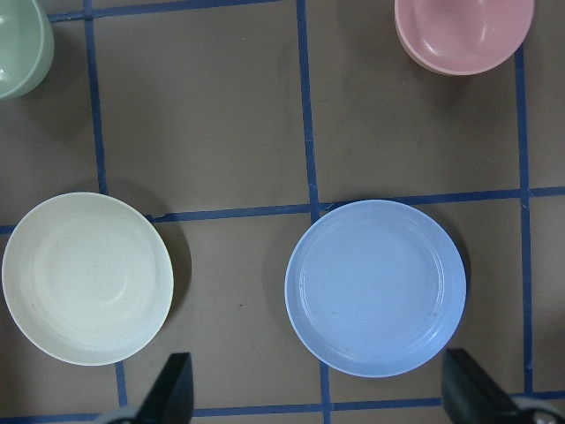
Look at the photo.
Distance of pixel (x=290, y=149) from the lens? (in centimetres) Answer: Pixel (x=290, y=149) is at a depth of 47.1 centimetres.
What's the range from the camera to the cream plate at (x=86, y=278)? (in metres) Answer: From the lens, the cream plate at (x=86, y=278) is about 0.484 metres away.
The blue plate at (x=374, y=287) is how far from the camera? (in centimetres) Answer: The distance between the lens and the blue plate at (x=374, y=287) is 47.4 centimetres.
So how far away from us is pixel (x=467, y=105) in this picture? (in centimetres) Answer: From the lens, pixel (x=467, y=105) is about 46.0 centimetres away.
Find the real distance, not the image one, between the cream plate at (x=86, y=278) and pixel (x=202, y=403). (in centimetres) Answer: The segment joining the cream plate at (x=86, y=278) and pixel (x=202, y=403) has a length of 20.3 centimetres.
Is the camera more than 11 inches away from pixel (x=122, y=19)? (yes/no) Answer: yes
